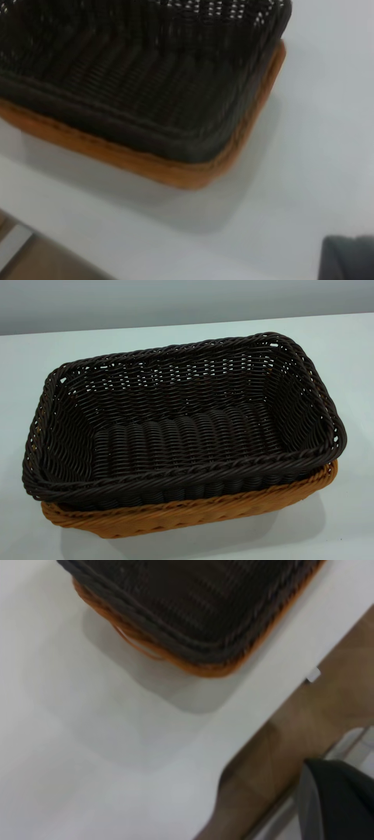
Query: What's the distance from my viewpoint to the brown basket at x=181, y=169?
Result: Somewhere near 409 millimetres.
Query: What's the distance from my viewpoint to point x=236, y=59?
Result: Somewhere near 537 millimetres.
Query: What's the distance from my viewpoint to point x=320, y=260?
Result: Somewhere near 408 millimetres.
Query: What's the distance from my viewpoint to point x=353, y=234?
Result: Somewhere near 417 millimetres.
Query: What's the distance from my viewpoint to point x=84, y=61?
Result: Somewhere near 565 millimetres.
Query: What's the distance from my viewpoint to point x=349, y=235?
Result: Somewhere near 416 millimetres.
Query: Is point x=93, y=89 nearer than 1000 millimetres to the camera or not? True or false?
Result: true
